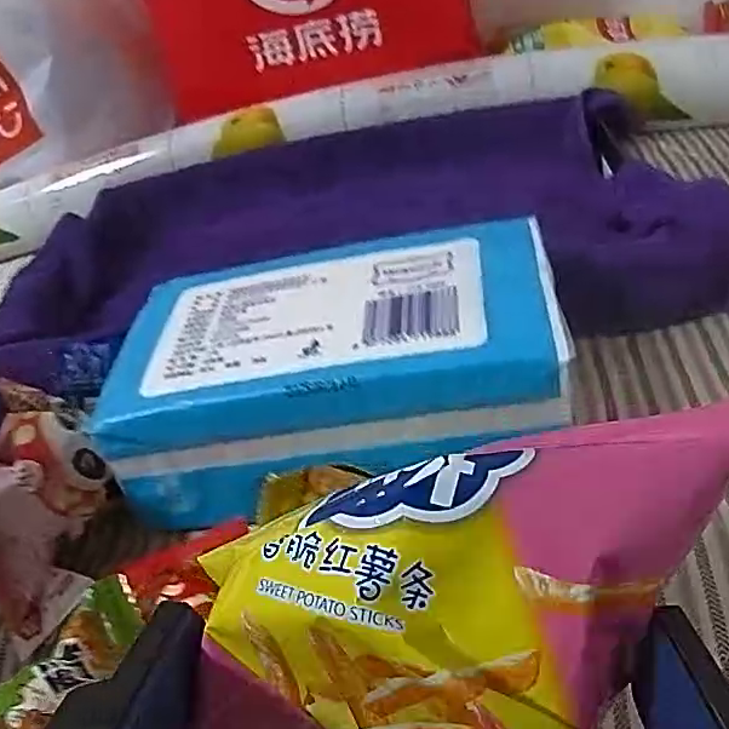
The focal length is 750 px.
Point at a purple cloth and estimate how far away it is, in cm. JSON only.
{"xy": [644, 251], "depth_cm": 28.2}
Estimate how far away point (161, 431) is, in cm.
23.1
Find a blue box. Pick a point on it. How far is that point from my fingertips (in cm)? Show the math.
Where the fingertips would meet: at (427, 629), depth ≈ 12.9 cm
Blue box: at (382, 355), depth ≈ 22.1 cm
Ahead = object depth - fingertip depth = 22.1 - 12.9 = 9.2 cm
Right of the fingertips ≈ -1.3 cm
Down from the fingertips ≈ -5.7 cm
Total distance = √(ahead² + right² + down²) = √(9.2² + (-1.3)² + (-5.7)²) = 10.9 cm
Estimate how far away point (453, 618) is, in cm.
9.6
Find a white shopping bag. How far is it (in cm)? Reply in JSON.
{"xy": [5, 59], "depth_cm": 43.6}
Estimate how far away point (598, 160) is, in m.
0.400
